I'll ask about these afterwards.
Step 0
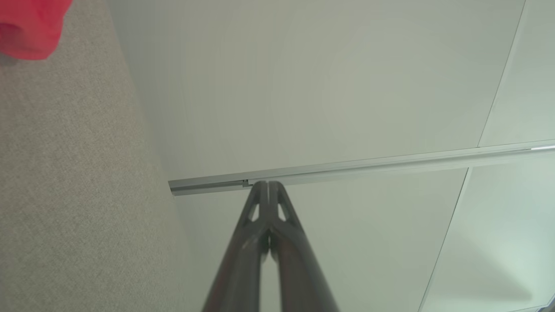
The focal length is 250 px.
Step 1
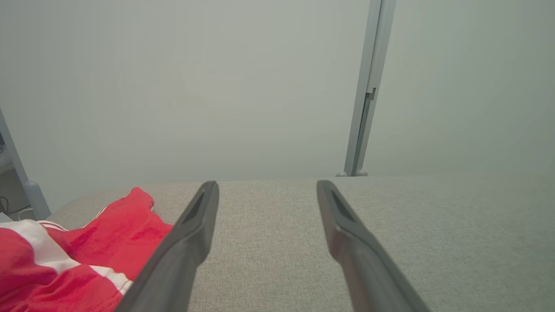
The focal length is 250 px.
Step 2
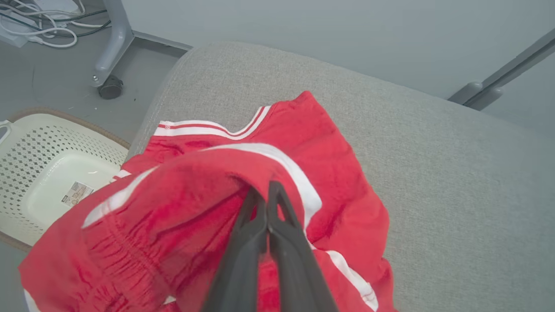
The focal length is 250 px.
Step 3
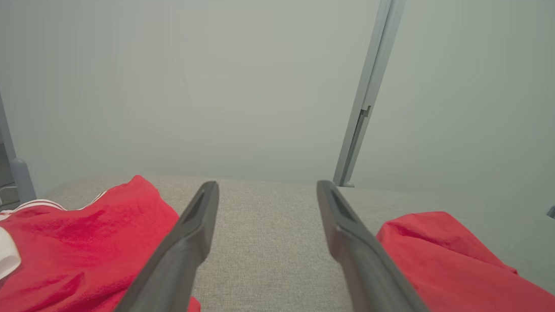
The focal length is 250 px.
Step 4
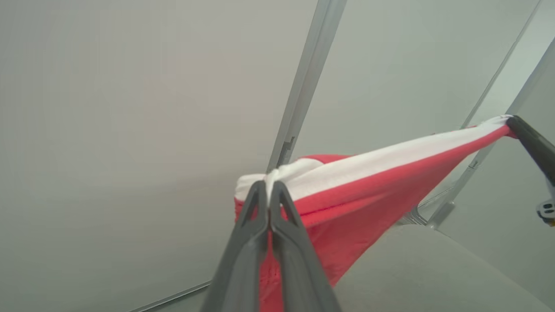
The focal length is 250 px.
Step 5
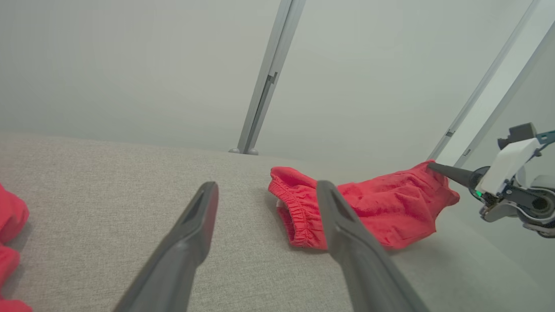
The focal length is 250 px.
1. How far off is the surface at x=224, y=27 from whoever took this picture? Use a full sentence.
In camera coordinates, the surface at x=224, y=27 has a depth of 0.617 m.
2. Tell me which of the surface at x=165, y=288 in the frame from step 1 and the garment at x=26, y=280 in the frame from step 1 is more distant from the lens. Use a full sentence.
Given the surface at x=165, y=288 in the frame from step 1 and the garment at x=26, y=280 in the frame from step 1, the farther one from the lens is the garment at x=26, y=280 in the frame from step 1.
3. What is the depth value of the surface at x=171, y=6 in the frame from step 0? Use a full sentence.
The surface at x=171, y=6 in the frame from step 0 appears at a camera distance of 0.538 m.
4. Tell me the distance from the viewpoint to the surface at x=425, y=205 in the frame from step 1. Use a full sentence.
Looking through the camera, the surface at x=425, y=205 in the frame from step 1 is about 0.385 m away.
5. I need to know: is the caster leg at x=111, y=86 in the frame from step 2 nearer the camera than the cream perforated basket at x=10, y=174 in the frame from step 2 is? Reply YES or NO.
NO
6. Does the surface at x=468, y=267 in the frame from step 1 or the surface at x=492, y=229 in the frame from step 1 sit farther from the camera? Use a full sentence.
Seen from the camera, of the surface at x=468, y=267 in the frame from step 1 and the surface at x=492, y=229 in the frame from step 1 the further one is the surface at x=492, y=229 in the frame from step 1.
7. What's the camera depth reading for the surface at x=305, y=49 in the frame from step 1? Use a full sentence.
The distance between the camera and the surface at x=305, y=49 in the frame from step 1 comes out to 0.647 m.
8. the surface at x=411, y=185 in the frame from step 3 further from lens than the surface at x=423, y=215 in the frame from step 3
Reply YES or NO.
YES
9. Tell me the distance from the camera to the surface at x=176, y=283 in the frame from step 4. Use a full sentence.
The surface at x=176, y=283 in the frame from step 4 has a depth from the camera of 0.539 m.
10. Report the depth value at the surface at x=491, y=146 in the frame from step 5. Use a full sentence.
From the lens, the surface at x=491, y=146 in the frame from step 5 is about 0.941 m away.
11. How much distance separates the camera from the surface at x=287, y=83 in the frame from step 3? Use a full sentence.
The distance between the lens and the surface at x=287, y=83 in the frame from step 3 is 0.688 m.
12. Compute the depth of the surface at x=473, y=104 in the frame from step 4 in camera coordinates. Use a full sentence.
Relative to the camera, the surface at x=473, y=104 in the frame from step 4 sits at a depth of 0.981 m.
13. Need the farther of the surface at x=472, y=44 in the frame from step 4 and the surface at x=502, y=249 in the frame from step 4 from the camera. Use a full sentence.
When the surface at x=472, y=44 in the frame from step 4 and the surface at x=502, y=249 in the frame from step 4 are compared by camera distance, the farther is the surface at x=502, y=249 in the frame from step 4.
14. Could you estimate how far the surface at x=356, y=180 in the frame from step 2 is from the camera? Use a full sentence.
The surface at x=356, y=180 in the frame from step 2 sits 0.224 m from the camera.
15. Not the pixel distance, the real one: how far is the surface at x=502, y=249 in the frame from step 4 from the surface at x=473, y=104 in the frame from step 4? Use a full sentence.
The estimated distance from the surface at x=473, y=104 in the frame from step 4 to the surface at x=502, y=249 in the frame from step 4 is 0.560 m.
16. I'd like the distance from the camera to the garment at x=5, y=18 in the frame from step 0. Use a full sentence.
Looking through the camera, the garment at x=5, y=18 in the frame from step 0 is about 0.112 m away.
